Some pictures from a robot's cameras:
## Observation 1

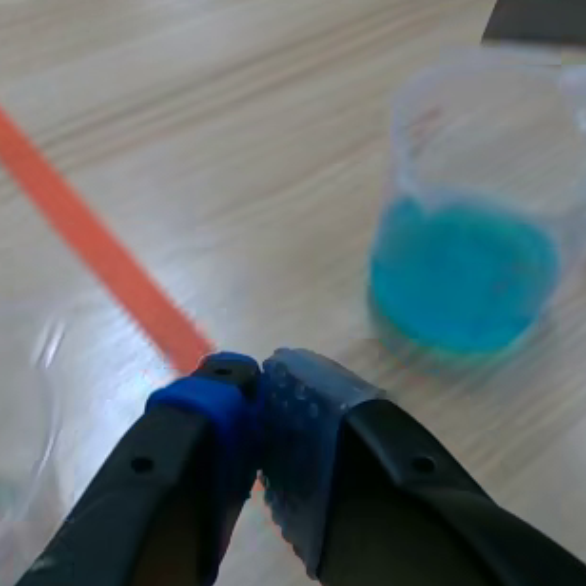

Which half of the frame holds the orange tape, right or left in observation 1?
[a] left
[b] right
a
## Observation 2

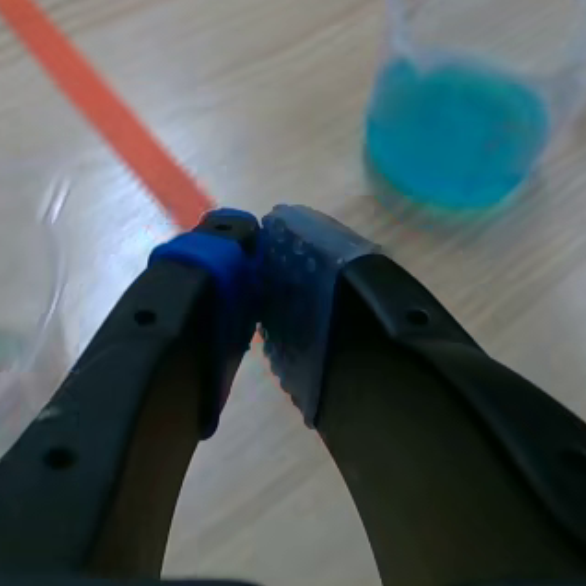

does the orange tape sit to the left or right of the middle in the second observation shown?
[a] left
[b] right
a
